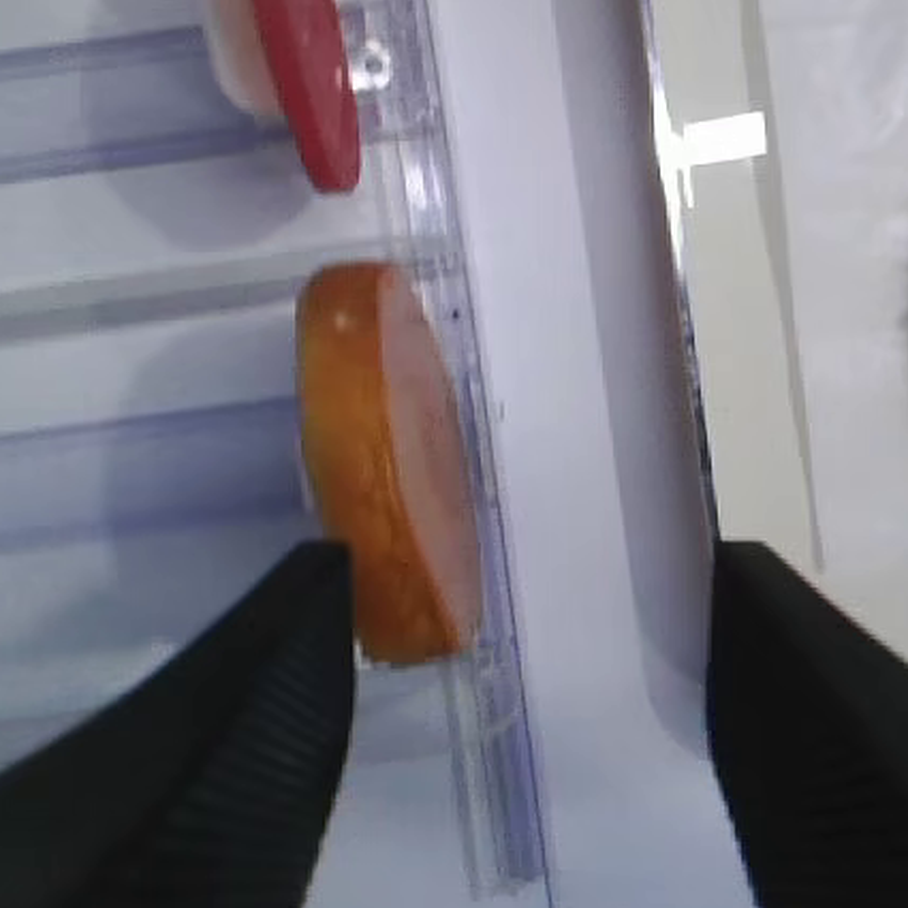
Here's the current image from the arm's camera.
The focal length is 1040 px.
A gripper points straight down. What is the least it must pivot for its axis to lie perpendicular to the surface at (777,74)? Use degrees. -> 0 degrees
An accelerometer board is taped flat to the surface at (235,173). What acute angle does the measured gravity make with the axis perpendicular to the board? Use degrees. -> 0 degrees
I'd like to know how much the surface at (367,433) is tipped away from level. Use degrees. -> 11 degrees
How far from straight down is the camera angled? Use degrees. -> 10 degrees
